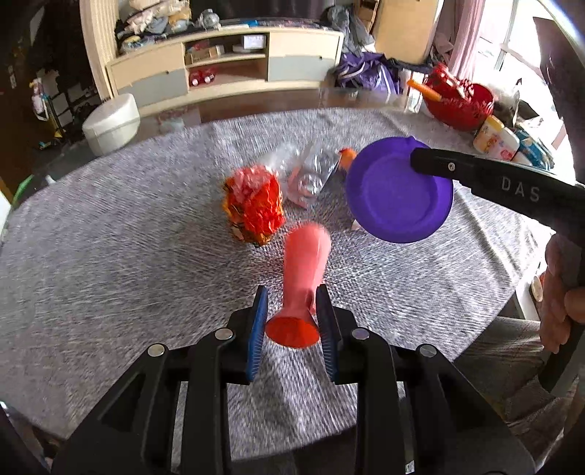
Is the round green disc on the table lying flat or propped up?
The round disc is purple, not green.
Tell me how far into the scene the spot located at (x=304, y=270) sits, measured from the camera. Give it in cm. Just the number.
12
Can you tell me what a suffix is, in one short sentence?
A suffix is a group of letters added to the end of a word to change its meaning or form.
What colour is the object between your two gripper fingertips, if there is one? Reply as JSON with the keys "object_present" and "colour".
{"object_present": true, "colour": "orange-red"}
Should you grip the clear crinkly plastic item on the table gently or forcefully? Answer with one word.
Gently
distance camera the grey tablecloth located at (x=110, y=256)
Give it in cm. Just the number.
17
